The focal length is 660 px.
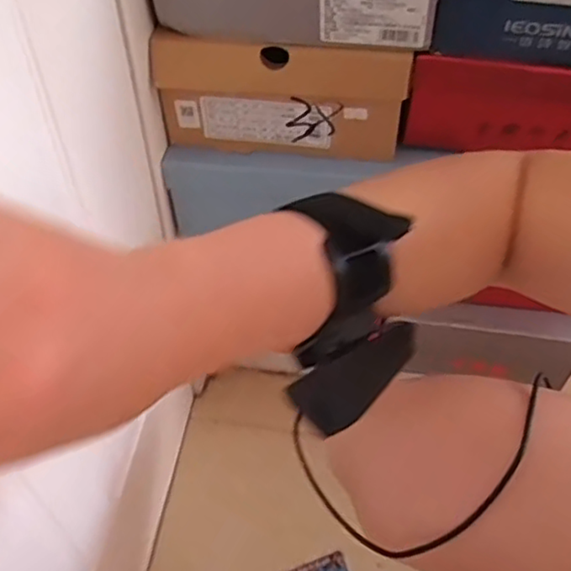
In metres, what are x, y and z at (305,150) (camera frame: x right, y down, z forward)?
(0.019, -0.129, 0.606)

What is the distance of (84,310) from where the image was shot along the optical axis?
0.643ft

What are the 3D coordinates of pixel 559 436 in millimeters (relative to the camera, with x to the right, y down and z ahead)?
(231, 125, 563)

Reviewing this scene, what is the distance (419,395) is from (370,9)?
34.7 centimetres

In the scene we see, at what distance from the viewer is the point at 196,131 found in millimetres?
611

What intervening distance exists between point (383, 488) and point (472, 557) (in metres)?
0.092

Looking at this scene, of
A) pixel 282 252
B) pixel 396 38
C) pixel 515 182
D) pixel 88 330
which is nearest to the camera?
pixel 88 330

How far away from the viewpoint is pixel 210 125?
0.599 metres

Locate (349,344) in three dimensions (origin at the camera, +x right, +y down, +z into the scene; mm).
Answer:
(30, 26, 311)

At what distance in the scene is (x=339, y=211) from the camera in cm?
29.5

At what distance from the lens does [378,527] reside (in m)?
0.578

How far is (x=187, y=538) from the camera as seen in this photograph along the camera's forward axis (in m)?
0.815

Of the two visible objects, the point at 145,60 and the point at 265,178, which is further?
the point at 265,178

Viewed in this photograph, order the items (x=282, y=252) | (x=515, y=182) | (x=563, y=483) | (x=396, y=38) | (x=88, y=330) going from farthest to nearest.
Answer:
1. (x=563, y=483)
2. (x=396, y=38)
3. (x=515, y=182)
4. (x=282, y=252)
5. (x=88, y=330)

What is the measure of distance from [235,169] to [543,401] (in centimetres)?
35.1

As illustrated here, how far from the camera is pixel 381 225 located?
294 mm

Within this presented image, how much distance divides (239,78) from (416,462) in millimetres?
360

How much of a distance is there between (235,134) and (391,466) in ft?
1.070

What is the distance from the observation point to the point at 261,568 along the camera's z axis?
0.821m

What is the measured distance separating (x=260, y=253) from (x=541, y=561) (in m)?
0.426

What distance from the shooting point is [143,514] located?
80.7cm

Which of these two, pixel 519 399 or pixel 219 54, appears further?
pixel 519 399

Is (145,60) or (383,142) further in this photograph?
(383,142)
